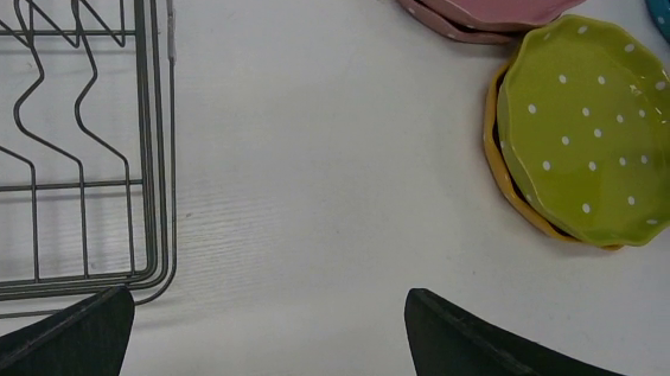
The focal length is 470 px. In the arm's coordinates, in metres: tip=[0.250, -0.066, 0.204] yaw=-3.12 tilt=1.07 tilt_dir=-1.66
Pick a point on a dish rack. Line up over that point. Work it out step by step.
Dish rack: at (158, 129)
Going straight down, the gripper lands at: (224, 311)
Gap right in the picture ~ -0.053 m
Gap up in the picture ~ 0.132 m
Picture right, in the arm's axes = (cos(yaw), sin(yaw)) = (cos(-3.12), sin(-3.12)) = (-1.000, -0.022)
Picture up, in the arm's axes = (-sin(yaw), cos(yaw)) = (0.022, -1.000)
Move = gap right * picture right + gap up * picture up = -0.053 * (-1.000, -0.022) + 0.132 * (0.022, -1.000) = (0.056, -0.131) m
New position = tip + move = (0.250, -0.066) + (0.056, -0.131) = (0.306, -0.197) m
Distance to move = sqrt(0.056**2 + (-0.131)**2) = 0.142 m
Already lined up (within 0.02 m)? 0.142 >= 0.02, so no
